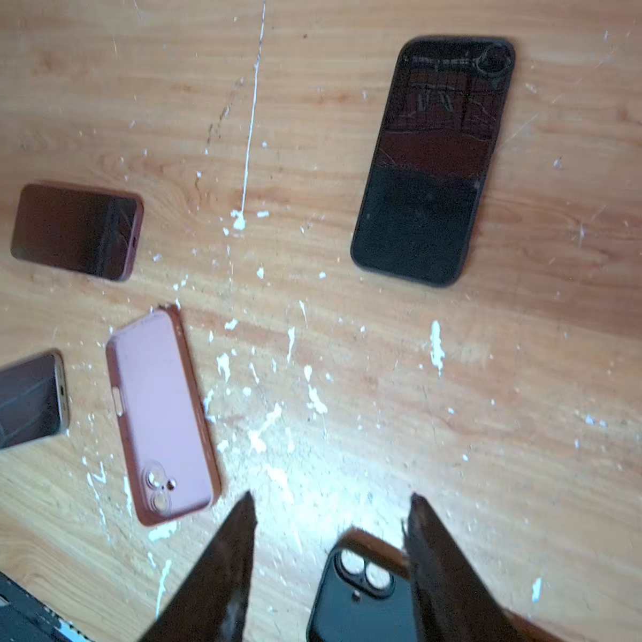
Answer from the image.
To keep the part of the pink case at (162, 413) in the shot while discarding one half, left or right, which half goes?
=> right
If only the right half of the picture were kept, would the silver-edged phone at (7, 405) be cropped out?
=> yes
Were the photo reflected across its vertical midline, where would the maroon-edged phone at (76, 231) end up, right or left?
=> right
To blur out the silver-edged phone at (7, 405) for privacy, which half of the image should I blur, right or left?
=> left
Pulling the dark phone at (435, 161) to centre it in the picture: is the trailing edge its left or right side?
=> right
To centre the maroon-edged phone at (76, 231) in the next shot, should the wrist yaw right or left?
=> left
